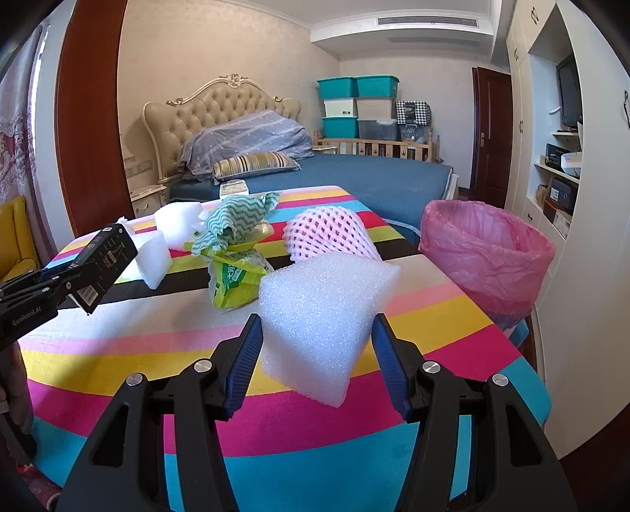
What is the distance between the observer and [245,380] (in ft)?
0.281

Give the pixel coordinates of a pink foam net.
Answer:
(327, 232)

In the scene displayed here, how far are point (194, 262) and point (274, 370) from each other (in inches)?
8.60

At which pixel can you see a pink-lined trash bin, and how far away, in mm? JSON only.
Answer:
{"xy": [488, 252], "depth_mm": 230}

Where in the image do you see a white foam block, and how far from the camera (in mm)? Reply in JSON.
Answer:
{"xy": [323, 311], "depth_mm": 109}

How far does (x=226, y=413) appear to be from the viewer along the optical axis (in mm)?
61

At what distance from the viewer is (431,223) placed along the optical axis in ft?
1.005

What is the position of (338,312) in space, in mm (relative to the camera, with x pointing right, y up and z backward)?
(9, -23, -107)

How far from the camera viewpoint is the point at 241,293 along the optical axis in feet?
0.687

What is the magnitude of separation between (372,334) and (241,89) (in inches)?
109.55

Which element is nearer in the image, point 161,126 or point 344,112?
point 161,126

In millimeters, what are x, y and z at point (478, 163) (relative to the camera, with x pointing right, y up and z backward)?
(2415, 1462, -2836)

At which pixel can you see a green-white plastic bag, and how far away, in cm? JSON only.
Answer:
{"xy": [236, 284], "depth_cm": 20.6}

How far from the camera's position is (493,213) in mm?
378

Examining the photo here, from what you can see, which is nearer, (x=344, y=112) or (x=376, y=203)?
(x=376, y=203)

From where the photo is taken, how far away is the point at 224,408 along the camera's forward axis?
6.0cm

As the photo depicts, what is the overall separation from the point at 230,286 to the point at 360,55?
15.545 ft

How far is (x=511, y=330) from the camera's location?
0.255 metres

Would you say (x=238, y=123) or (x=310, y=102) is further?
(x=310, y=102)

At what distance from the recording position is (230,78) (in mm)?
1883

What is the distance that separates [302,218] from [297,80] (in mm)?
3509
